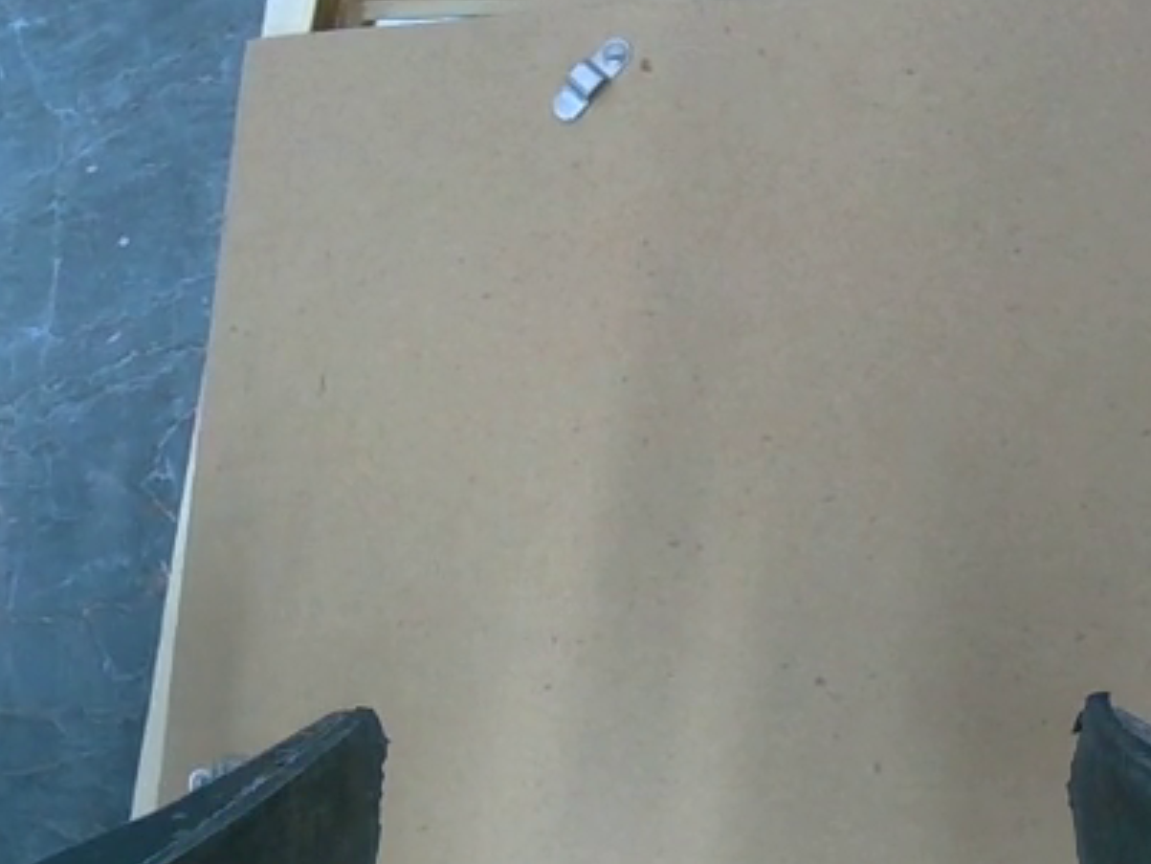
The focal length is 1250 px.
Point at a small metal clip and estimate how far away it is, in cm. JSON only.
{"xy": [604, 67], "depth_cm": 28.6}
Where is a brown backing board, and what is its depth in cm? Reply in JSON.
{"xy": [1135, 331], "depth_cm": 25.0}
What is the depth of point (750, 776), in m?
0.256
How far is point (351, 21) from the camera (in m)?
0.318
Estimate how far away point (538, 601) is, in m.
0.273
